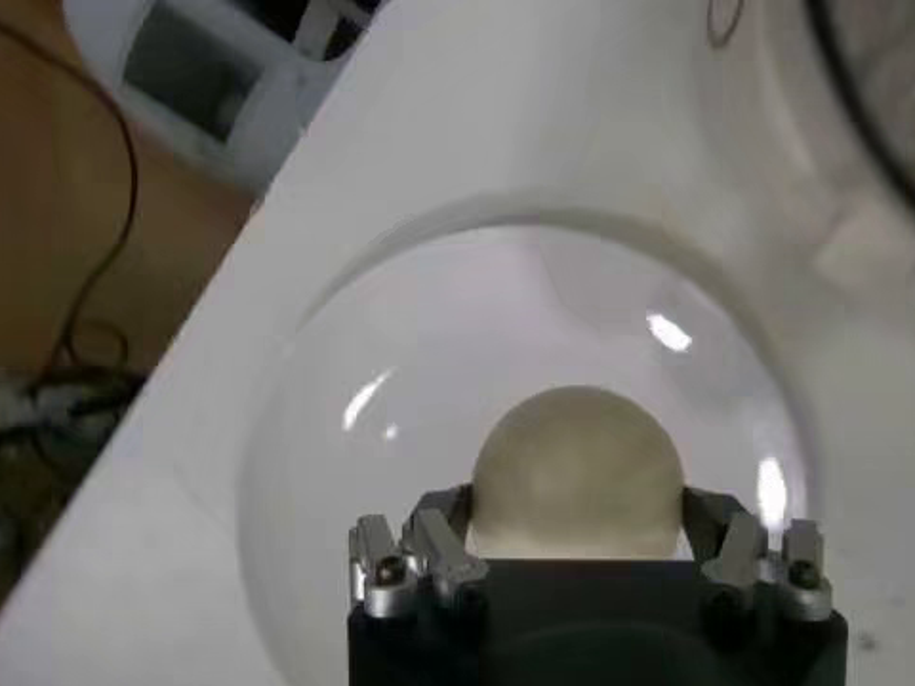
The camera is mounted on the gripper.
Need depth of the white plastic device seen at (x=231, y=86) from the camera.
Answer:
0.877 m
